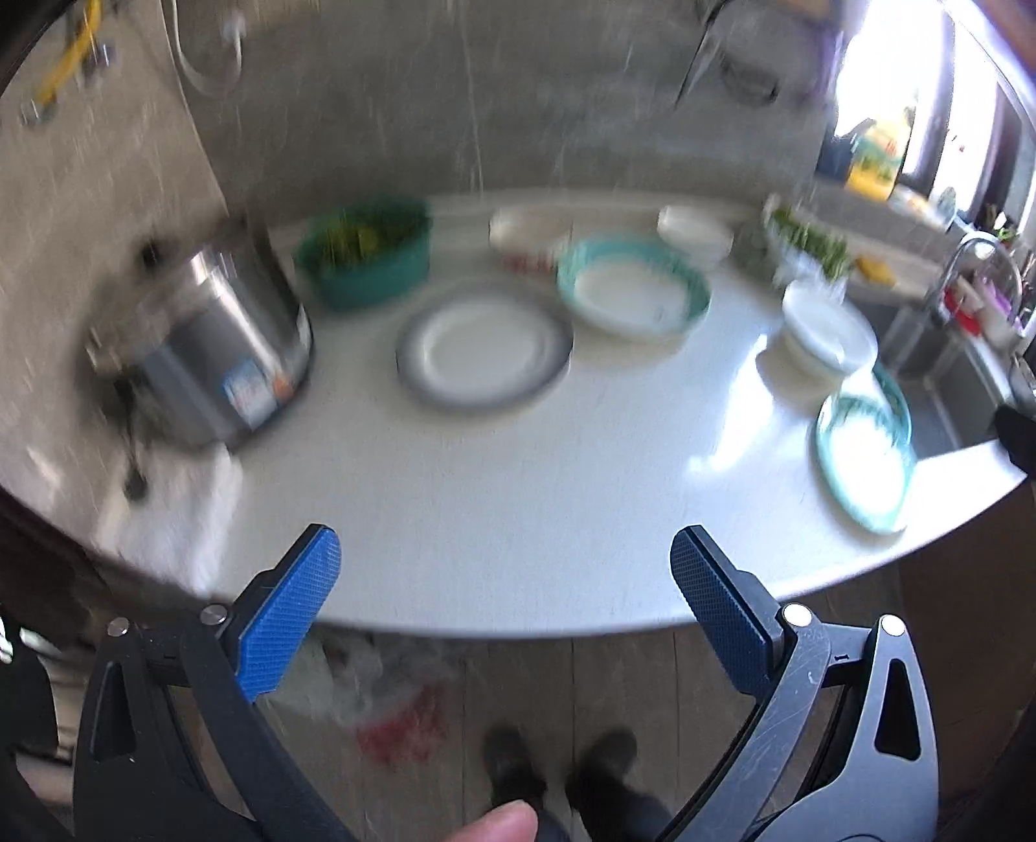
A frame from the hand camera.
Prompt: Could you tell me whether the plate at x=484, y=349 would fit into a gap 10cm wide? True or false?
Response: False

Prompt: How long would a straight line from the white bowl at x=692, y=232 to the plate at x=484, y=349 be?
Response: 40.3cm

